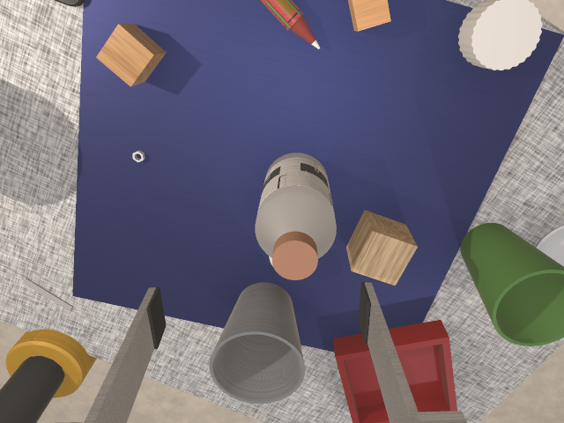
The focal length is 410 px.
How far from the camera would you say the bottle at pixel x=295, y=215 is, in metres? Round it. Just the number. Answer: 0.28
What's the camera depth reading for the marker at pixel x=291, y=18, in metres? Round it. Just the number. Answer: 0.32
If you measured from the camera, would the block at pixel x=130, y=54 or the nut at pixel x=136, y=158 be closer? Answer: block
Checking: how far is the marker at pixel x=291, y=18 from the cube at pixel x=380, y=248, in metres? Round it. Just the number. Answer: 0.21
